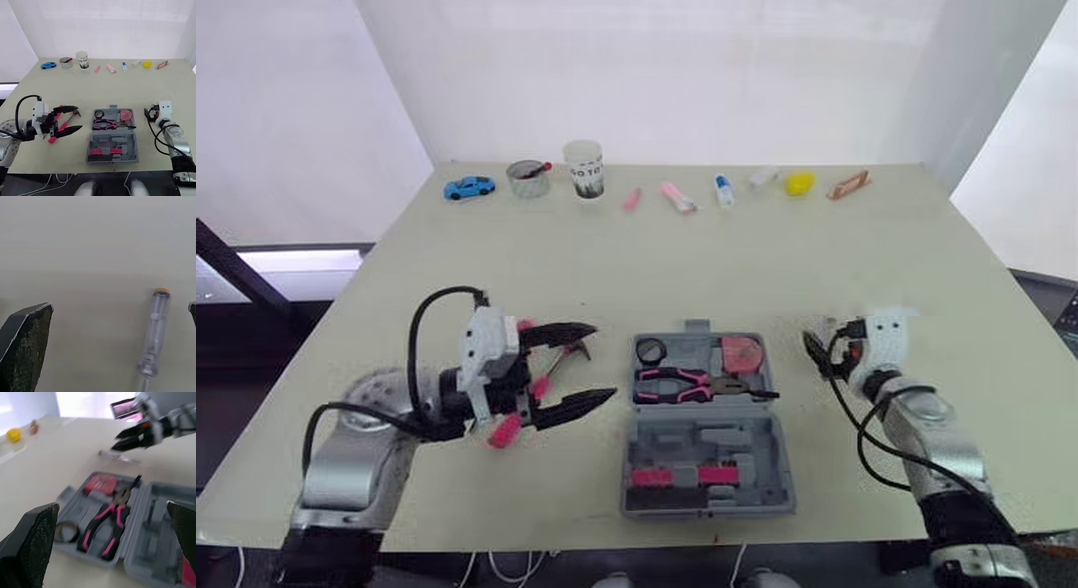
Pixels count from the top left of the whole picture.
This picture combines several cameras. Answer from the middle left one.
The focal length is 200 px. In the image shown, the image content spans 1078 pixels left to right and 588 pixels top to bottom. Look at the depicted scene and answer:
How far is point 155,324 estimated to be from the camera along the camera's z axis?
0.138m

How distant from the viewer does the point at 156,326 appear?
0.449 ft

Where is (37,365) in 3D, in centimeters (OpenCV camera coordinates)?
(-2.4, 2.8, 7.6)

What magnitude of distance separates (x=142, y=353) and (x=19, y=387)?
3.26 inches

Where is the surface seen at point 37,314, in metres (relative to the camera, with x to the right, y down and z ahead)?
(-0.024, 0.008, 0.081)

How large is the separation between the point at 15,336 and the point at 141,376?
8.2 cm

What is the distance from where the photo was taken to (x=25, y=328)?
0.069m

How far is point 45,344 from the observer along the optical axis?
8.9 cm

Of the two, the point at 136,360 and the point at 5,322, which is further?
the point at 136,360

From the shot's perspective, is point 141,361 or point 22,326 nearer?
point 22,326

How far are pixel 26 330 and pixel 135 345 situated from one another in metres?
0.080

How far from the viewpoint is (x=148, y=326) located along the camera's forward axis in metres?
0.137

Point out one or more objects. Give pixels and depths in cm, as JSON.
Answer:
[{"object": "slim tester screwdriver", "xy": [153, 332], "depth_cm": 13.4}]

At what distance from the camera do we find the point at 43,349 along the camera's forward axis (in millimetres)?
86

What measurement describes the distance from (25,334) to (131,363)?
2.98 inches

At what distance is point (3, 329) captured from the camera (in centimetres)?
6.6

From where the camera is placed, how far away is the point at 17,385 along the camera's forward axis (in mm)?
61
